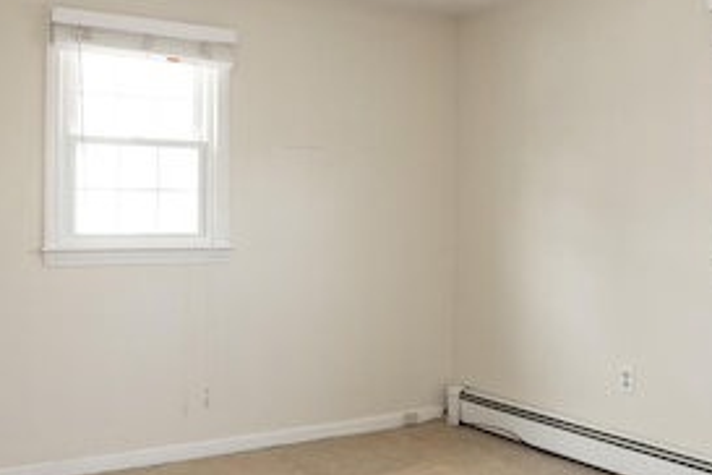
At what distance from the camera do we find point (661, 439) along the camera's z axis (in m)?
3.78

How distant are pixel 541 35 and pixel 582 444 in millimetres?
2091

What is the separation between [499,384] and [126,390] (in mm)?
2044

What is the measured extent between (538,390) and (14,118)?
2.94 m

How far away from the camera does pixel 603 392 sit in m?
4.05

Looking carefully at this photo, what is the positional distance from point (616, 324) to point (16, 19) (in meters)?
3.12

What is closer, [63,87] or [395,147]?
[63,87]

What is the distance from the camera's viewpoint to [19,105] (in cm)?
360

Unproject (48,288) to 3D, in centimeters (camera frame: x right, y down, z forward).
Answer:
(-141, 23, 369)

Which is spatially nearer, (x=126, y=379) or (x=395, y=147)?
(x=126, y=379)

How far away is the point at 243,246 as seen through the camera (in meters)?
4.22

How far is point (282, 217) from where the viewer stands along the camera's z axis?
4.34 m

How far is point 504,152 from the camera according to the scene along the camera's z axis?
460cm

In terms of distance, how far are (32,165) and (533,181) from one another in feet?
8.31

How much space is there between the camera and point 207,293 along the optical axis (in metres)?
4.10

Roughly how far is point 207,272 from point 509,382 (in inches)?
69.8

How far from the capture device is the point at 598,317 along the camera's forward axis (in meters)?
4.07

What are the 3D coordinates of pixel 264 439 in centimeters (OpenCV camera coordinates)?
(-48, 105, 427)

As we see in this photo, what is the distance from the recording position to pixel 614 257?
13.1ft

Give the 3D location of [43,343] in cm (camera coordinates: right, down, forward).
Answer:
(-143, 48, 368)
